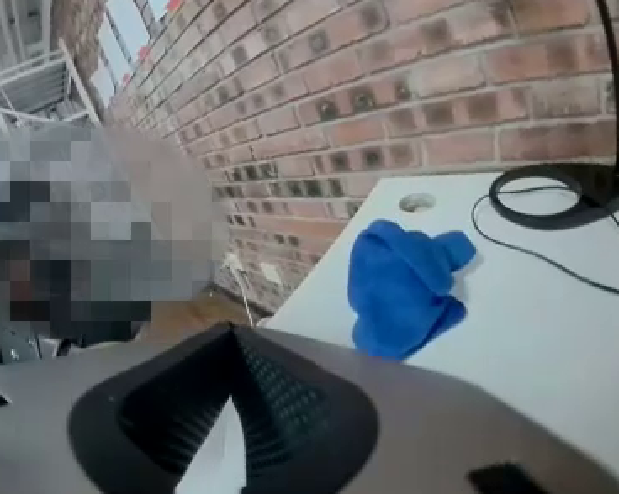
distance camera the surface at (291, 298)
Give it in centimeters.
32.6 centimeters or so.

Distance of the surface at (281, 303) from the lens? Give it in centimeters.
I'd estimate 113.6 centimeters.

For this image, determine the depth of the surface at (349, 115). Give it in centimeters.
45.8 centimeters or so.

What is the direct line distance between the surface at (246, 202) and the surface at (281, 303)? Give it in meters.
I get 0.513 meters.

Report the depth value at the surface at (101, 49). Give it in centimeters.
I'd say 67.4 centimeters.

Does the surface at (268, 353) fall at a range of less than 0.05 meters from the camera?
No.

